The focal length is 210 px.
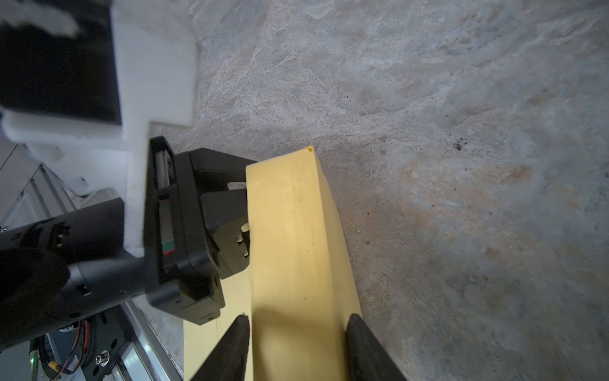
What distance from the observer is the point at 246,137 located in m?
0.266

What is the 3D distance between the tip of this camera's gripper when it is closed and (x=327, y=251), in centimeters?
3.5

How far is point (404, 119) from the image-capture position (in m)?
0.205

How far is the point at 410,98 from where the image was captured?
20.8cm

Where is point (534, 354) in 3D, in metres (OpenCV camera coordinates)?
(0.160, 0.092, 0.141)

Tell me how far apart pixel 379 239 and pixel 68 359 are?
0.370 metres

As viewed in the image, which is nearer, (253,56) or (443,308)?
(443,308)

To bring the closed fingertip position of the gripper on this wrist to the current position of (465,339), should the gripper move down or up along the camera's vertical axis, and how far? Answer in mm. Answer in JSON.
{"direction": "down", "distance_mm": 40}

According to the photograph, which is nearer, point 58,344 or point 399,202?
point 399,202

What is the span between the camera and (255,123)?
0.873ft

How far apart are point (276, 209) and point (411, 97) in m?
0.186

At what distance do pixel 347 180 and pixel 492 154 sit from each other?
116 millimetres

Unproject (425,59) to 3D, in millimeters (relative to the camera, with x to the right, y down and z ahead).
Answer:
(131, -135, 212)

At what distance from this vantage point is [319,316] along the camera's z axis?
89 millimetres

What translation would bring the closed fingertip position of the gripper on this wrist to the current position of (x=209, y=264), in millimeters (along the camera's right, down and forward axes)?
(-37, -25, 3)

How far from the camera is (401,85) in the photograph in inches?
8.41

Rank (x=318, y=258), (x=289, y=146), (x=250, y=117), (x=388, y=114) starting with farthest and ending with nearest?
(x=250, y=117) > (x=289, y=146) > (x=388, y=114) > (x=318, y=258)

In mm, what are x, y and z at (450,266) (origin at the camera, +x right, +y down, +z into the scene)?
(123, 45, 167)

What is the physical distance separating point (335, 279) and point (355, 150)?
0.148 m

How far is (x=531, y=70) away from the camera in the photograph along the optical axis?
0.179 m

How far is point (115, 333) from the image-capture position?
0.817 feet

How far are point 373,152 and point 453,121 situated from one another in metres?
0.070

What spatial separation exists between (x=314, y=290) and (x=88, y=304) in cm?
11.6

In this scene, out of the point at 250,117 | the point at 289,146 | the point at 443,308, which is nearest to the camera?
the point at 443,308

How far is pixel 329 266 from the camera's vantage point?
9.7cm

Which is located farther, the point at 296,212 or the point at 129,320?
the point at 129,320

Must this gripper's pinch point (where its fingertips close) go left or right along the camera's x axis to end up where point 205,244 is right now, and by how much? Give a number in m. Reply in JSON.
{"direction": "left", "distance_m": 0.039}
